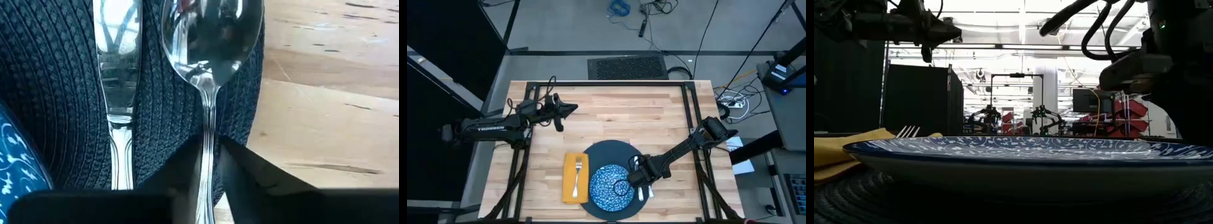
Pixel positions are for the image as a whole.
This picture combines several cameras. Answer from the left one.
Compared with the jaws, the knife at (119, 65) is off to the left.
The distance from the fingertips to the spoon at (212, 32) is 5.5 centimeters.
